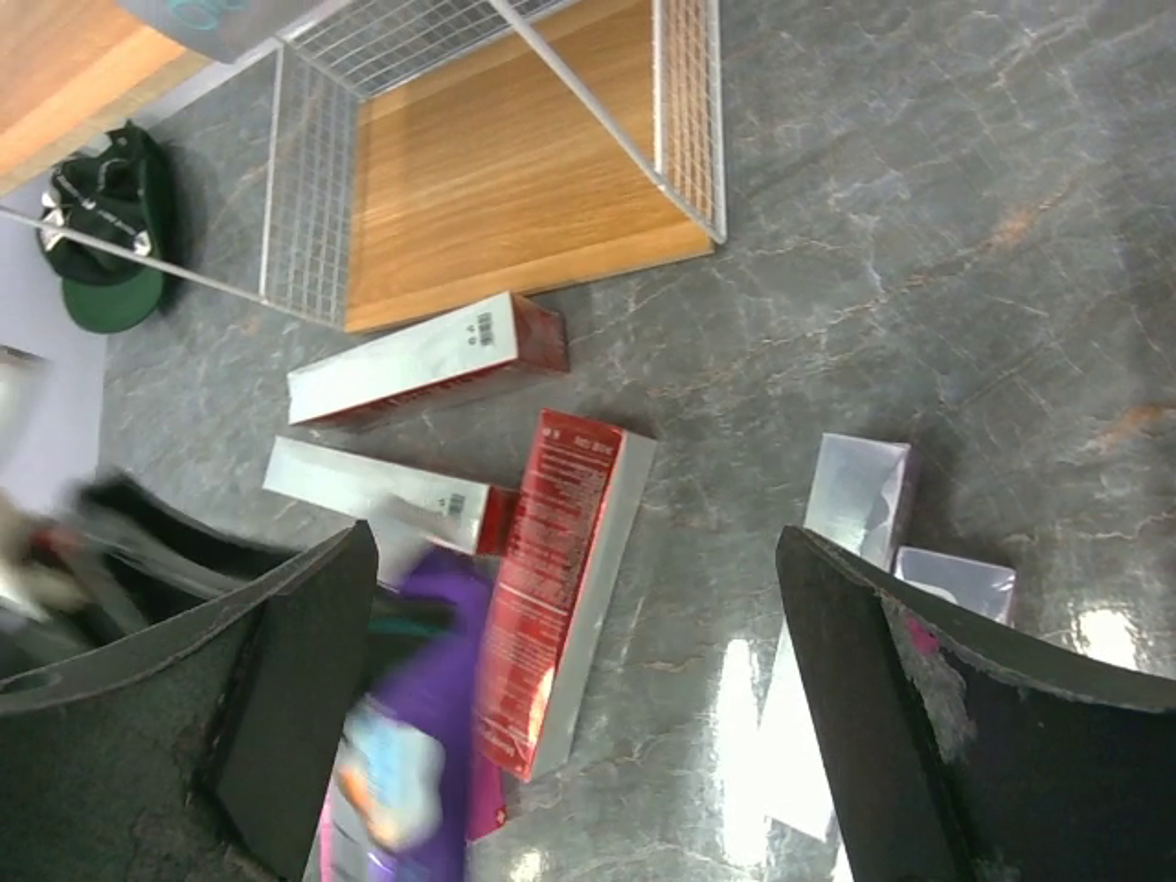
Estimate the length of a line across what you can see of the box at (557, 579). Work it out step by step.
True size ≈ 19.3 cm
Opposite edges: (504, 768), (601, 423)
Size in pixels = √((601 − 504)² + (768 − 423)²) = 358 px
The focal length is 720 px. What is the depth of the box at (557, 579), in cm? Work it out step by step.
Distance = focal length × true size ÷ size in pixels = 720 × 19.3 ÷ 358 = 38.8 cm
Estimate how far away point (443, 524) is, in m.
0.404
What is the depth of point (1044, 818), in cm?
6.5
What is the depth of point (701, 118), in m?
0.392
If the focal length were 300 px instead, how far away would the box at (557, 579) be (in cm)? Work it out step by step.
Distance = focal length × true size ÷ size in pixels = 300 × 19.3 ÷ 358 = 16.2 cm
